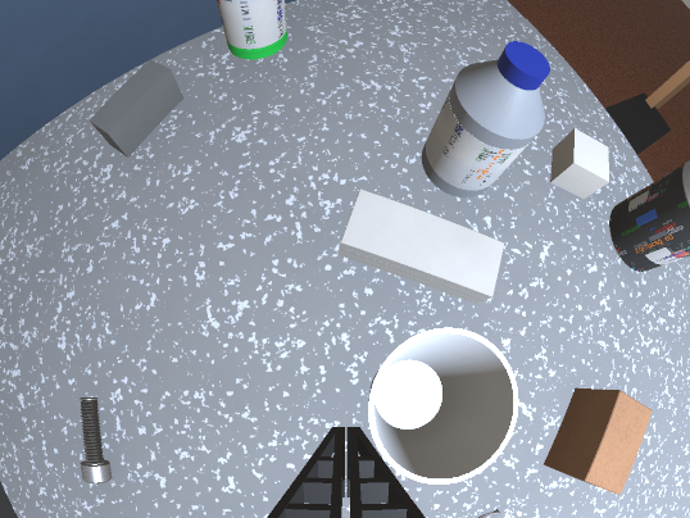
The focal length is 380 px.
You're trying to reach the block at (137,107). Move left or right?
Going by the photo, left.
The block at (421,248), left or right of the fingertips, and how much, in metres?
0.052 m right, more or less.
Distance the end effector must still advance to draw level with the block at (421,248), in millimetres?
About 110 mm, forward only.
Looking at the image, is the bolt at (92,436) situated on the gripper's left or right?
Going by the photo, left.
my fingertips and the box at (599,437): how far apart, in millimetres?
About 197 mm.
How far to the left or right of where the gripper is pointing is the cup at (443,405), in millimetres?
Should be 70 mm right.
